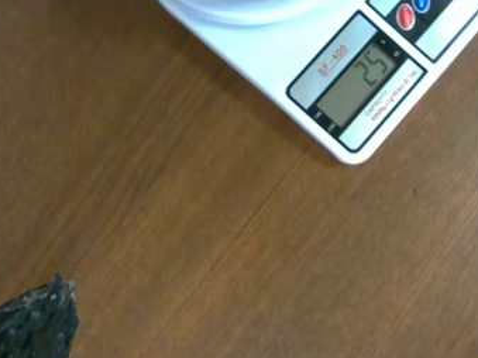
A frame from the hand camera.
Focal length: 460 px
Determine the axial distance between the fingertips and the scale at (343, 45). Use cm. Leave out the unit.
20.3
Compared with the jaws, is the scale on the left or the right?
right
